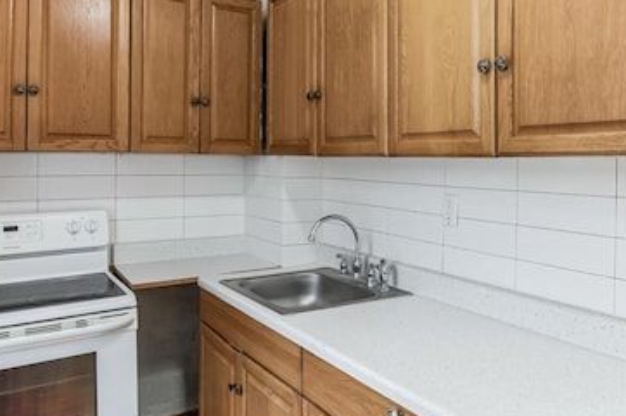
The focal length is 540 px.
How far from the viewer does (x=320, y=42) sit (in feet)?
6.33

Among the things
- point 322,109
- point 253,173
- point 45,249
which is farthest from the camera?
point 253,173

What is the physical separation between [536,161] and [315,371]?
880 millimetres

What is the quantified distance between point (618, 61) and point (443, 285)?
3.40 ft

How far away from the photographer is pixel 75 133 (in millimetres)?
2156

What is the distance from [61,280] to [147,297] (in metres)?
0.49

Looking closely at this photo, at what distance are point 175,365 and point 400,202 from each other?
1.47 m

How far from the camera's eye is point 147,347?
2734mm

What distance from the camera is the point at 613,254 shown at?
138cm

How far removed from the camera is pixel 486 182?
5.62ft

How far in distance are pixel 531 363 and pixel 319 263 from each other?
4.29ft

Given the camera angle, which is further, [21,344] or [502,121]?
[21,344]

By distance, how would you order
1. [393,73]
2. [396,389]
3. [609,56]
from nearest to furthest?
1. [609,56]
2. [396,389]
3. [393,73]

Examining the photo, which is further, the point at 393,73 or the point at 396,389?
the point at 393,73

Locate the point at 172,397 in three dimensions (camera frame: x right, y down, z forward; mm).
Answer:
(-683, 915, 2792)

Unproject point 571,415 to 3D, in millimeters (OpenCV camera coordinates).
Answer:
(511, 403, 1086)

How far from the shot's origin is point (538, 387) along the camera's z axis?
3.96 ft

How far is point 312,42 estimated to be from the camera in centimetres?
198

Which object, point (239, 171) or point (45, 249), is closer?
point (45, 249)

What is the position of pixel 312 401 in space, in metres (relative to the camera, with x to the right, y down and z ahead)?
(0.00, 0.53, 1.58)

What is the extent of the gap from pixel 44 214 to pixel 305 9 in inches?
54.4

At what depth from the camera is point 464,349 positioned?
1436 millimetres

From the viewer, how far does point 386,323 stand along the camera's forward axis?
1.66m
